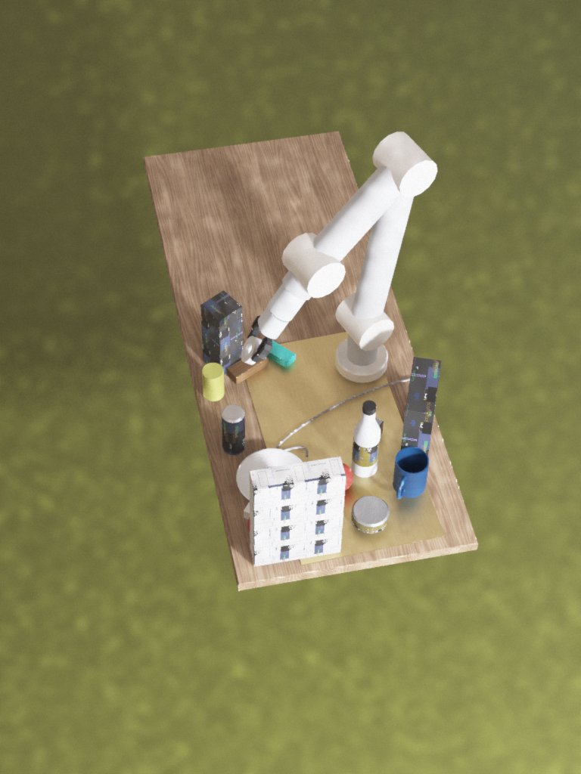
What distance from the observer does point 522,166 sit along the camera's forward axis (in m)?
5.603

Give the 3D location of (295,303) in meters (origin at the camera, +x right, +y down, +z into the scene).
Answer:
(0.011, -0.183, 3.495)

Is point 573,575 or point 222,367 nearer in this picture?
point 222,367

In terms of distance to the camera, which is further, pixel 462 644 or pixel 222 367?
pixel 462 644

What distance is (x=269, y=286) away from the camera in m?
4.057

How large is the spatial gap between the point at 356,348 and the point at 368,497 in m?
0.395

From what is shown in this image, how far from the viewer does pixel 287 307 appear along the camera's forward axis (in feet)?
11.481

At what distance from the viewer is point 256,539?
344.5 centimetres

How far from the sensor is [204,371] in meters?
3.769

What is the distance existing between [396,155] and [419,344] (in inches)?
68.36

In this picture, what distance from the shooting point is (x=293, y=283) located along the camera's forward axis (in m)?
3.466

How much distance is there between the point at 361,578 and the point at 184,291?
104.0 centimetres

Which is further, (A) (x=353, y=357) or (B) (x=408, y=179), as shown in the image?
(A) (x=353, y=357)

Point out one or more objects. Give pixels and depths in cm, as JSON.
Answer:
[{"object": "bottle", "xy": [366, 442], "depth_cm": 358.0}, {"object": "can", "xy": [370, 514], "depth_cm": 357.8}]

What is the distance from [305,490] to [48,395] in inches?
70.28

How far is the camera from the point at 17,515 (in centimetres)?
465.1

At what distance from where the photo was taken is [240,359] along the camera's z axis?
387.5 centimetres

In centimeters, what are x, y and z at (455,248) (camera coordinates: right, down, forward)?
(55.2, -46.6, 535.1)
